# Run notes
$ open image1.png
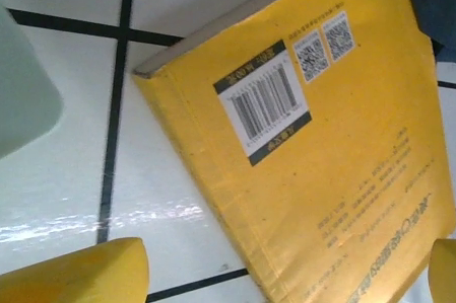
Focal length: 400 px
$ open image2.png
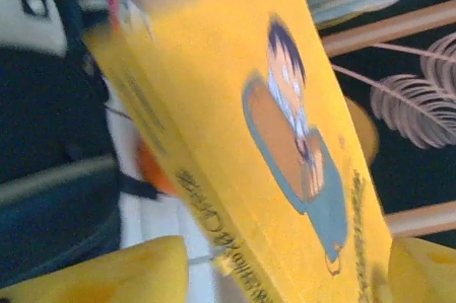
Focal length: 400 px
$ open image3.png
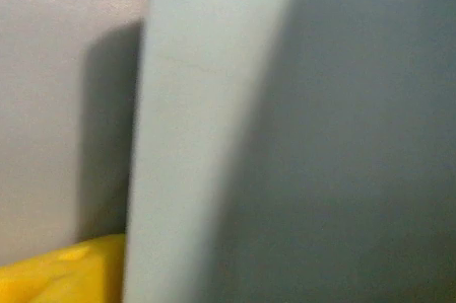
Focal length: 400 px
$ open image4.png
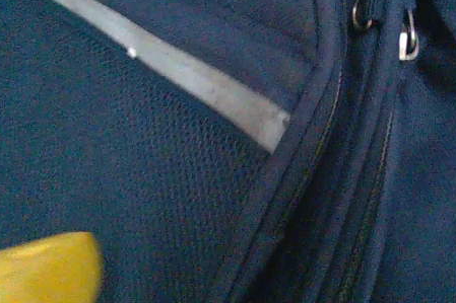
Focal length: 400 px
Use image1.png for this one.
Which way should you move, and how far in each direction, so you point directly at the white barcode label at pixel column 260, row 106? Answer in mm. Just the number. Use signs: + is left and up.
[9, 5]
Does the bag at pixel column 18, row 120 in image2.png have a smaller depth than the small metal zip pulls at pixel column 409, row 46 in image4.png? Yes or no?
no
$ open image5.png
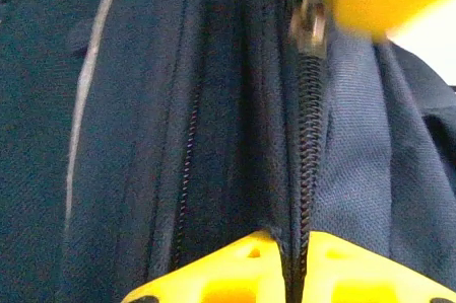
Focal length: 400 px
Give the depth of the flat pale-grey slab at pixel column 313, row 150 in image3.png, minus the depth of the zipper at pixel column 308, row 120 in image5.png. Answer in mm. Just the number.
-30
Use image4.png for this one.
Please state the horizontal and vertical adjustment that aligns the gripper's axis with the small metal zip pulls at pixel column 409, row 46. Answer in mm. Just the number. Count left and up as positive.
[-33, 40]
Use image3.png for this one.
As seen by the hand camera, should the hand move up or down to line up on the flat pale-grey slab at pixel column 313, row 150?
up
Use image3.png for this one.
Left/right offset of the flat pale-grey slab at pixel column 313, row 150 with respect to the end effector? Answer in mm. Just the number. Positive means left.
-4
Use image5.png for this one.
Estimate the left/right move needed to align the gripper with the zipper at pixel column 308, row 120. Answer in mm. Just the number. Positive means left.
-5
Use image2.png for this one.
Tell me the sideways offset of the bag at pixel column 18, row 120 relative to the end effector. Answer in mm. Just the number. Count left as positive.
189
